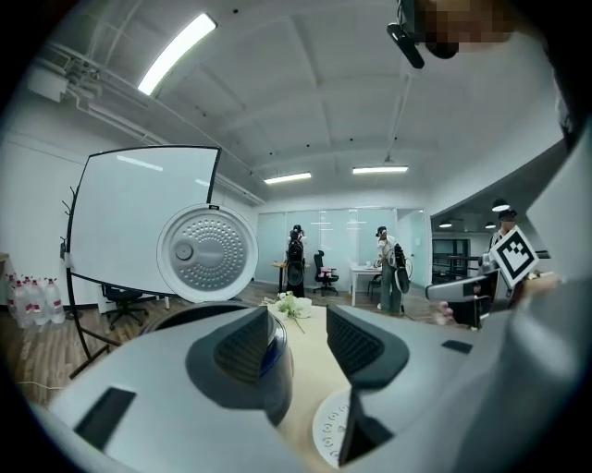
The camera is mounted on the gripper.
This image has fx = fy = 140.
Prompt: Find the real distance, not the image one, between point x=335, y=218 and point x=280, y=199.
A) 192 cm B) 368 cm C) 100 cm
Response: A) 192 cm

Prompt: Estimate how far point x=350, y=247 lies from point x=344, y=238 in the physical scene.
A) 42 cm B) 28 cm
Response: B) 28 cm

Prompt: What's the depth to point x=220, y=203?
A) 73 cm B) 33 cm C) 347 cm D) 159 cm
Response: C) 347 cm

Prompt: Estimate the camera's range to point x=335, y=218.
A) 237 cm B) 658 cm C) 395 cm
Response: C) 395 cm

